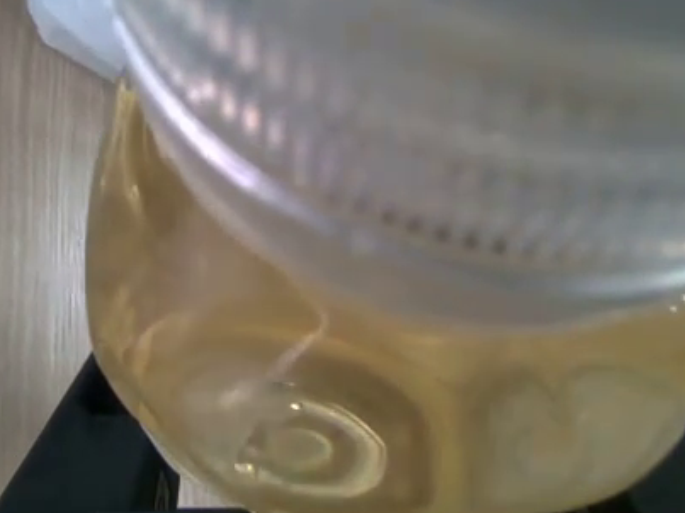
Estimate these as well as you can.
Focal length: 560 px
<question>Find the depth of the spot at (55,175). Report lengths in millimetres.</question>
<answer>323 millimetres</answer>
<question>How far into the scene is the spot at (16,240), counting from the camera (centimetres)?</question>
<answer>29.2 centimetres</answer>
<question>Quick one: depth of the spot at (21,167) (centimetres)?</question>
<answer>31.2 centimetres</answer>
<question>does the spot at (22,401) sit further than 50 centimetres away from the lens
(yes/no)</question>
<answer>no</answer>
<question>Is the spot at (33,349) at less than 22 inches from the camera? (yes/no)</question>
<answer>yes</answer>
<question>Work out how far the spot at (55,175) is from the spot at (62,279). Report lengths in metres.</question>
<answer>0.069 metres</answer>
